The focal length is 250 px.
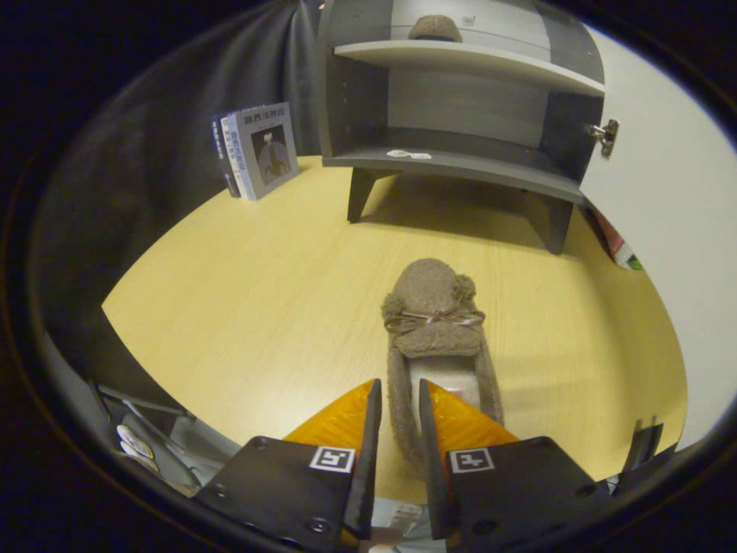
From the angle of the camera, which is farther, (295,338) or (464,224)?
(464,224)

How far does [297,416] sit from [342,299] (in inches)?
5.98

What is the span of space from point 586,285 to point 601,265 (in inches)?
3.24

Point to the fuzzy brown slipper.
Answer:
(434, 322)

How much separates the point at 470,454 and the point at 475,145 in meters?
0.46

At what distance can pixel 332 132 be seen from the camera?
0.27 metres

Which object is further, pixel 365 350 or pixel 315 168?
pixel 315 168

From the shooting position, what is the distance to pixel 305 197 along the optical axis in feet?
1.58

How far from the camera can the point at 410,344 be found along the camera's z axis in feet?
0.51

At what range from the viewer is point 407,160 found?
0.889ft

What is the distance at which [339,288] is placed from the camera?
29.4 cm

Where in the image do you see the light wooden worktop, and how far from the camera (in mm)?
(257, 307), 286 mm

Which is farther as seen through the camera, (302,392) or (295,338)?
(295,338)

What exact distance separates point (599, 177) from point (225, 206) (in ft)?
2.27

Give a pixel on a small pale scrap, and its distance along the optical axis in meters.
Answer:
(404, 153), 0.291 meters

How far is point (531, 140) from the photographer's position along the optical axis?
1.256ft

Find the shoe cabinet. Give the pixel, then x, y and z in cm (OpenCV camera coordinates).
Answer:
(461, 115), at (17.5, -39.8, 40.2)

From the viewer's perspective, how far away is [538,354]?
202 millimetres

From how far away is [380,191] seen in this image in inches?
18.25

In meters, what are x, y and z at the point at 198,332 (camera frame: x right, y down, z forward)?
(-0.227, 0.079, 0.266)

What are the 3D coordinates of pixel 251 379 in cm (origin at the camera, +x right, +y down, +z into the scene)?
(-12.6, 11.7, 22.0)
